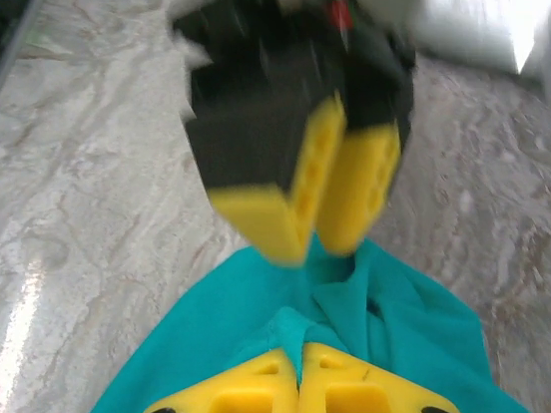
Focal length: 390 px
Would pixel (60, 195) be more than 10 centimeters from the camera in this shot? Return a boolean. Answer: True
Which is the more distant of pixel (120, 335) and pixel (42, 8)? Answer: I'd go with pixel (42, 8).
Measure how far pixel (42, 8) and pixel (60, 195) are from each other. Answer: My estimate is 26.0 centimeters.
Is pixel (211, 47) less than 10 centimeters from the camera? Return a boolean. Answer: False
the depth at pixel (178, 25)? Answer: The camera is 14.7 centimeters from pixel (178, 25).
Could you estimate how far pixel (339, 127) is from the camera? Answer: 14.0 centimeters, roughly.
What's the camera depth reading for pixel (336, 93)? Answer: 13.5 centimeters, roughly.
